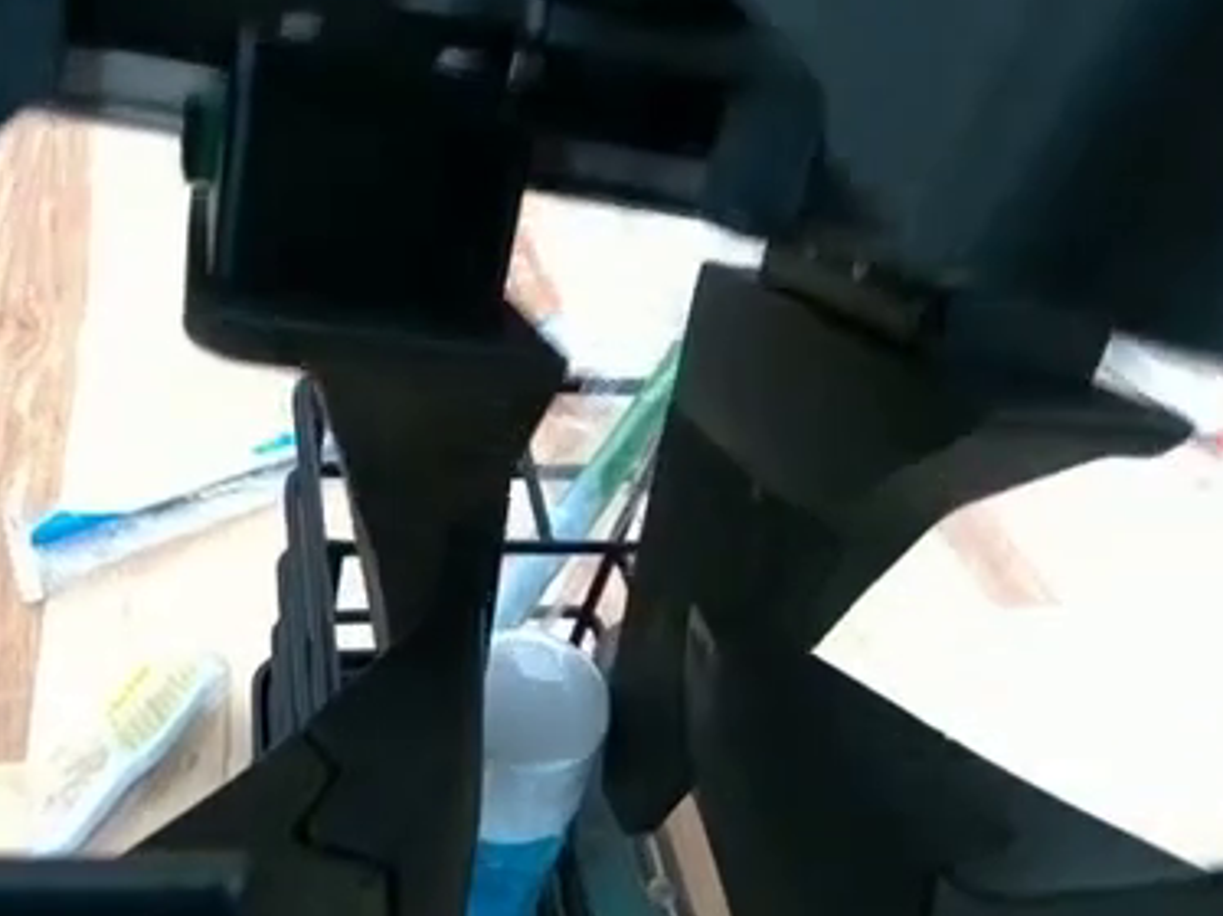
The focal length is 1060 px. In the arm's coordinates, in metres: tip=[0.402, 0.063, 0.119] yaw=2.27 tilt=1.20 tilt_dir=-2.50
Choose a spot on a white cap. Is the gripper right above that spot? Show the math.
White cap: at (544, 688)
Going straight down, the gripper lands at: (511, 855)
Offset right in the picture ≈ 0.002 m
Offset up in the picture ≈ 0.017 m
Picture right, in the arm's axes = (cos(yaw), sin(yaw)) = (cos(2.27), sin(2.27)) = (-0.644, 0.765)
Picture up, in the arm's axes = (-sin(yaw), cos(yaw)) = (-0.765, -0.644)
Move = offset right · picture right + offset up · picture up = 0.002 · (-0.644, 0.765) + 0.017 · (-0.765, -0.644) = (-0.014, -0.009) m
New position = tip + move = (0.402, 0.063) + (-0.014, -0.009) = (0.388, 0.054) m
Length of the move = √((-0.014)² + (-0.009)²) = 0.017 m
Lined up (within 0.02 m)? 0.017 < 0.02, so yes
